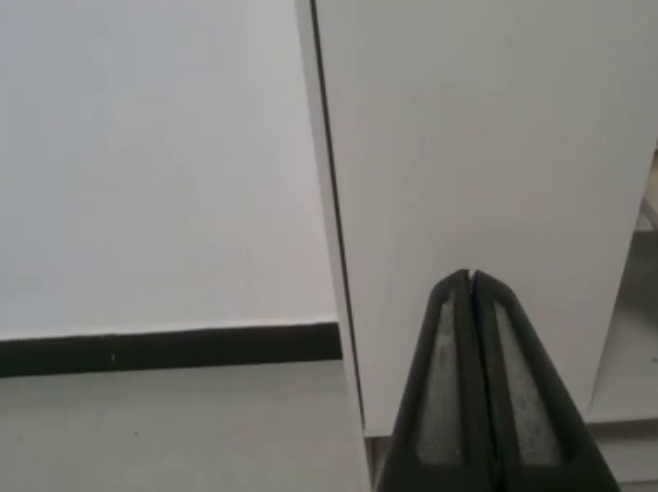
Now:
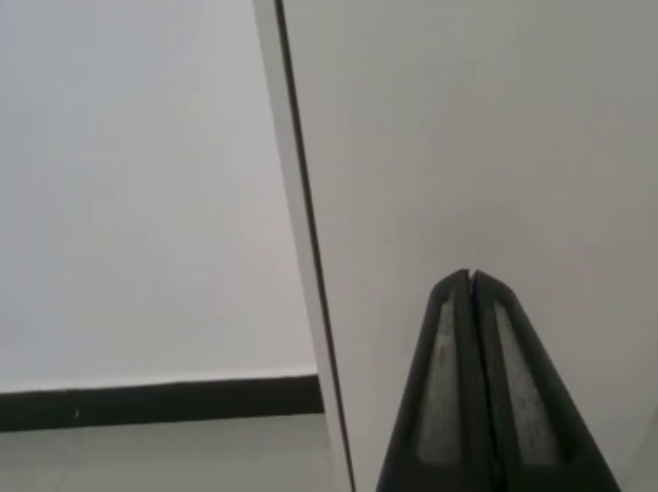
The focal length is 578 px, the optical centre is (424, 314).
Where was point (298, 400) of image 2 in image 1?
[314, 346]
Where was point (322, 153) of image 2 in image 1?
[345, 94]
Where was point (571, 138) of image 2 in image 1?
[531, 83]
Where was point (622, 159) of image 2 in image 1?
[570, 101]
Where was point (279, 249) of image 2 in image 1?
[296, 205]
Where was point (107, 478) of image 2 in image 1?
[142, 413]
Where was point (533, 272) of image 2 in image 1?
[506, 194]
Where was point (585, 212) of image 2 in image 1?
[544, 144]
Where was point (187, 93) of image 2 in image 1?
[221, 65]
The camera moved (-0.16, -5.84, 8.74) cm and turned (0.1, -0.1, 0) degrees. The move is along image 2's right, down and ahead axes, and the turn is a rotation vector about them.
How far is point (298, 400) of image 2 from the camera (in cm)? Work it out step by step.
Same point in image 1: (314, 346)
Lens distortion: small
Corrected for the turn = (314, 346) rotated by (-0.1, 0.1, 0) degrees = (315, 347)
Disparity in y = 347 - 400 = -53 px
Pixels from centre = 347 - 314 = 33 px
Depth = (focal length · move down - pixels from centre · move ahead) / disparity = (578 · (-5.84) - 33 · 8.74) / (-53) = (-3375.52 - 288.42) / (-53) = -3663.94 / (-53) = 69.1 cm
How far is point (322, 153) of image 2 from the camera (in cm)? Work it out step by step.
Same point in image 1: (345, 94)
Lens distortion: small
Corrected for the turn = (345, 94) rotated by (-0.1, 0.1, 0) degrees = (346, 95)
Disparity in y = 95 - 153 = -58 px
Pixels from centre = 95 - 314 = -219 px
Depth = (focal length · move down - pixels from centre · move ahead) / disparity = (578 · (-5.84) - (-219) · 8.74) / (-58) = (-3375.52 - (-1914.06)) / (-58) = -1461.46 / (-58) = 25.2 cm
